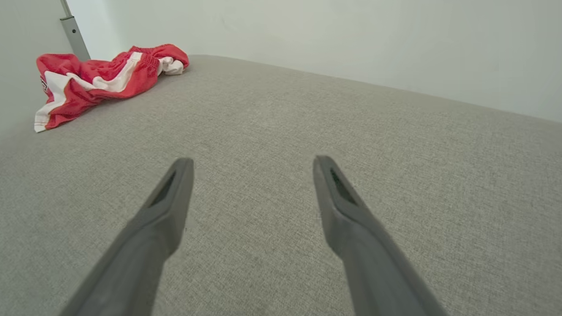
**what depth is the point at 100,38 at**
106.4 centimetres

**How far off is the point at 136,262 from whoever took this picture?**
6.8 centimetres

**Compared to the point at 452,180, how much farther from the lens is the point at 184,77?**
22.5 centimetres

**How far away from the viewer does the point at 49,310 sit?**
18.1 centimetres

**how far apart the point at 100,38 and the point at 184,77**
86.4 centimetres

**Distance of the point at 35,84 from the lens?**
91.0 centimetres

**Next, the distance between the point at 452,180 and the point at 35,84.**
118.5 centimetres

